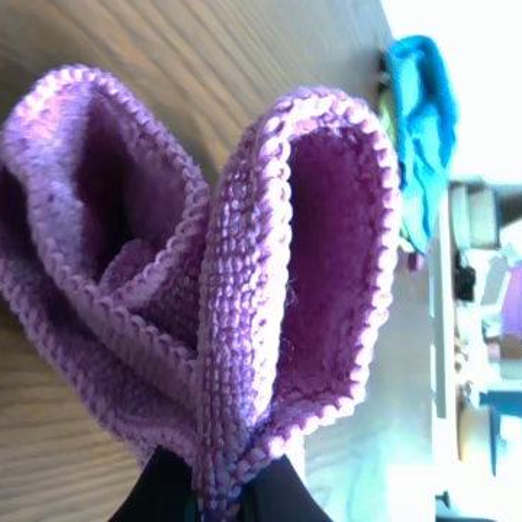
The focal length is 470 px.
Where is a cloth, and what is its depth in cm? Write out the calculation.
Position in the image: (427, 106)
Edge pixels: (416, 36), (435, 221)
Size in pixels = √((435 - 416)² + (221 - 36)²) = 186 px
True size ≈ 22.9 cm
Depth = focal length · true size / size in pixels = 470 · 22.9 / 186 = 57.9 cm
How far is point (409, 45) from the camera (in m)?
0.564
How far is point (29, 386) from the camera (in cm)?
12.7
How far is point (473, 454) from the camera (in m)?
1.095
